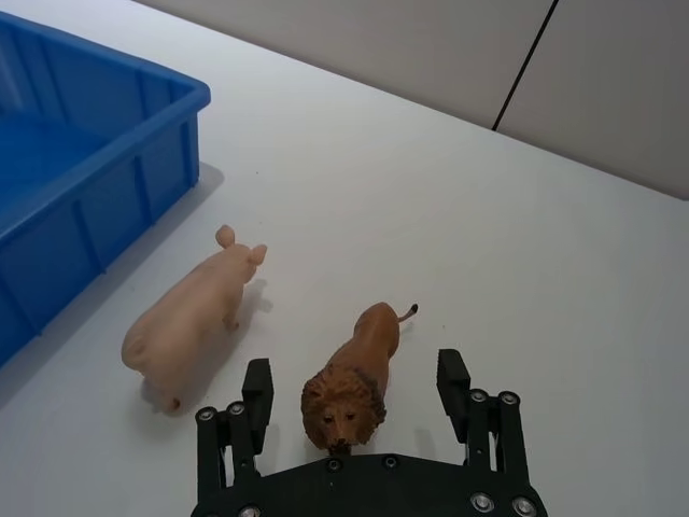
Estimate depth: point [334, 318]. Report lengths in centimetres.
25.6 centimetres

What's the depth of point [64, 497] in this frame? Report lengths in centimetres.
17.0 centimetres

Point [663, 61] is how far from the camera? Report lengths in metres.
0.384 metres

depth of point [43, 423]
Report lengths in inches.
7.3 inches

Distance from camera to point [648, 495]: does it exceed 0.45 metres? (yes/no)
no

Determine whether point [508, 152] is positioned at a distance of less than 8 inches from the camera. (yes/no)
no

